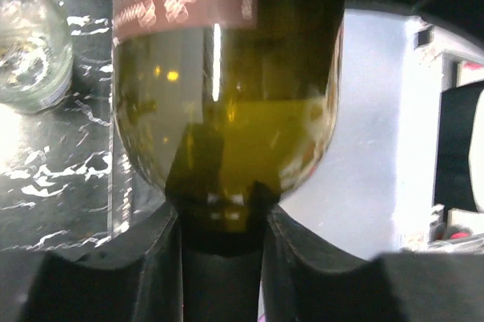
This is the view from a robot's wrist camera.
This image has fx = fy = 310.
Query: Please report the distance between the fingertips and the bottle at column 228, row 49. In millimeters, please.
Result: 86 mm.
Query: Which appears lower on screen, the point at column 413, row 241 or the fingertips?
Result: The point at column 413, row 241.
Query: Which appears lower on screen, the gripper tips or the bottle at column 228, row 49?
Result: The gripper tips.
